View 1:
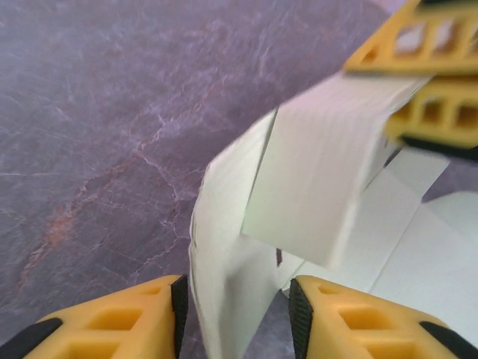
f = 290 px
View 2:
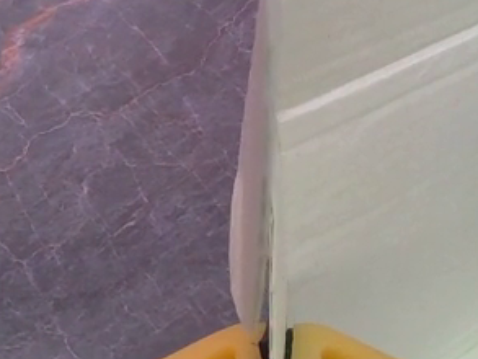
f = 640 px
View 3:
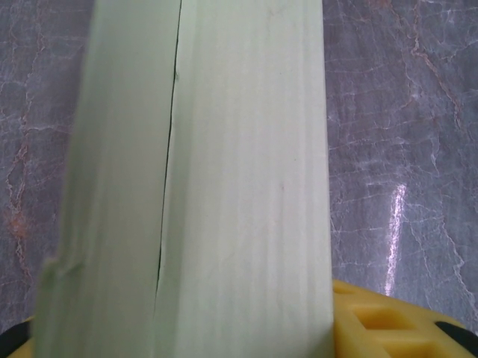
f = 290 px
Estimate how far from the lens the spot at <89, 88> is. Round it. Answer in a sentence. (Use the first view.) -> Relative to the camera, the spot at <89, 88> sits at a depth of 8 inches.
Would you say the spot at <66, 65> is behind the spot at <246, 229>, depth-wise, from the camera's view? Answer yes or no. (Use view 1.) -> Yes
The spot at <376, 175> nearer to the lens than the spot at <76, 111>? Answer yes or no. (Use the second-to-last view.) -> Yes
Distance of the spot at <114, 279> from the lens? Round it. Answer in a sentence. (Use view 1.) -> Judging by eye, the spot at <114, 279> is 5 inches from the camera.
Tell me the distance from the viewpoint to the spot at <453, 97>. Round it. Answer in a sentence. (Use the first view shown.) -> Looking through the camera, the spot at <453, 97> is about 4 inches away.
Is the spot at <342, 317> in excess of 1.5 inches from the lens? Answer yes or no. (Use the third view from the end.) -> Yes
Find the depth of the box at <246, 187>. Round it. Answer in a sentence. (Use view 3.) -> The distance from the camera to the box at <246, 187> comes out to 3 inches.
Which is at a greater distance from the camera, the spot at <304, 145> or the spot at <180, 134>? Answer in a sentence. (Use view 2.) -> Of the two, the spot at <304, 145> and the spot at <180, 134>, the farther is the spot at <180, 134>.
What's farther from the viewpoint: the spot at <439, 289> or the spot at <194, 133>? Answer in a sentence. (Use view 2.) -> When the spot at <439, 289> and the spot at <194, 133> are compared by camera distance, the farther is the spot at <194, 133>.
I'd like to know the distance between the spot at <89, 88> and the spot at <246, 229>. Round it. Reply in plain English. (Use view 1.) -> Straight-line distance, the spot at <89, 88> to the spot at <246, 229>: 7 inches.
